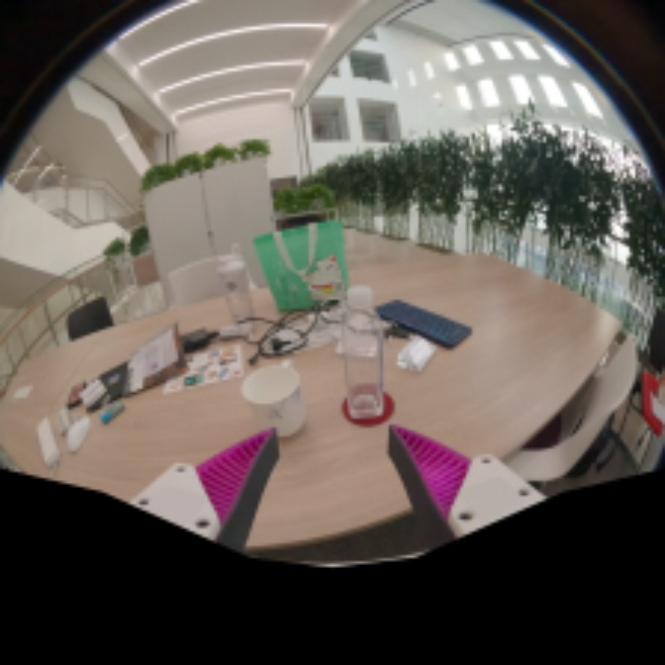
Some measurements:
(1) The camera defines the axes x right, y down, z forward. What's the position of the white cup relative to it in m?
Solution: -0.088, 0.101, 0.368
